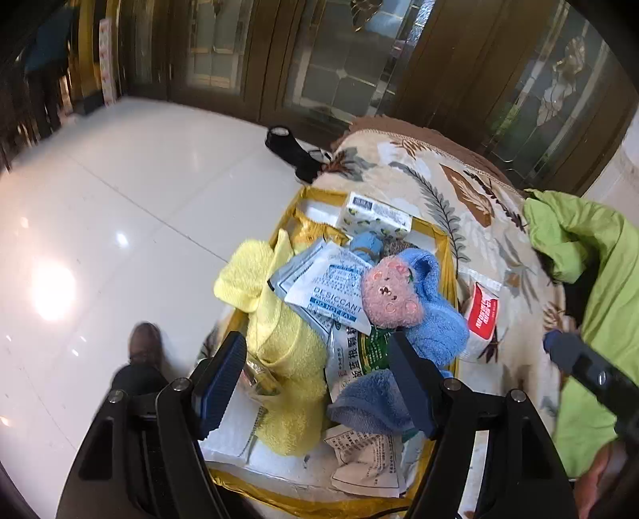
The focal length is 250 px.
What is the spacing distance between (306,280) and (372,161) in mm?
299

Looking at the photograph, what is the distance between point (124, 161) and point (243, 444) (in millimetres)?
1300

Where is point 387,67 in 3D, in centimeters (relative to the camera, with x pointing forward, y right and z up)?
(71.4, 28.6, 82.4)

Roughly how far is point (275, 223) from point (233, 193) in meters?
0.22

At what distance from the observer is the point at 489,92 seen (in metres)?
0.58

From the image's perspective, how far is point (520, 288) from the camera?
32.6cm

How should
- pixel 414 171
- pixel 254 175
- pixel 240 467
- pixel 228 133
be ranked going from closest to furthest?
pixel 240 467 → pixel 414 171 → pixel 254 175 → pixel 228 133

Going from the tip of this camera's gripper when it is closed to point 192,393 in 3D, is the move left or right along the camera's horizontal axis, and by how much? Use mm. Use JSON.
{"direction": "left", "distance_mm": 42}

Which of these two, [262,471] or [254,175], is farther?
[254,175]

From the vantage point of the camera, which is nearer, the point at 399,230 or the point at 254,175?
the point at 399,230

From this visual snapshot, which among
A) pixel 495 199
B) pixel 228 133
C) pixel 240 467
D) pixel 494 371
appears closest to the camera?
pixel 240 467

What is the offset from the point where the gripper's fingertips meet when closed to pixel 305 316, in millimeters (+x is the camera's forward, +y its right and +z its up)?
(50, -9, 0)

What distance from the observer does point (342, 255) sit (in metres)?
0.21

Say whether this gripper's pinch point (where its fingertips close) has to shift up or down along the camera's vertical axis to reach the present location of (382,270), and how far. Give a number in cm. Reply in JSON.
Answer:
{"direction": "up", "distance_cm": 3.5}

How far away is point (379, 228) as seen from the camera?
0.25 m

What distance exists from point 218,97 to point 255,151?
22.19 inches

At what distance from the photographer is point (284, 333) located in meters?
0.16

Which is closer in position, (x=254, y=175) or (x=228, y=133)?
(x=254, y=175)

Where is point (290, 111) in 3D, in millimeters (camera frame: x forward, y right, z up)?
(1052, -135, 805)

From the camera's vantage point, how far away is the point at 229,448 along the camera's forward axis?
5.38 inches

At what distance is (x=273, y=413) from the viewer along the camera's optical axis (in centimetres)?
15.7

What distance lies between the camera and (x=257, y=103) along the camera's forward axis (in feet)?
3.49

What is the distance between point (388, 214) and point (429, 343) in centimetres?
13.3

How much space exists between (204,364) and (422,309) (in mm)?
150

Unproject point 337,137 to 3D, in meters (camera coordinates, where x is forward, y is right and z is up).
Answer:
(1.080, 0.098, 0.654)

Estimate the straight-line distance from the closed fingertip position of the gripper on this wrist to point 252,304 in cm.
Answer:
6.4

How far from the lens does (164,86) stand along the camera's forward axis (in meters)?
1.11
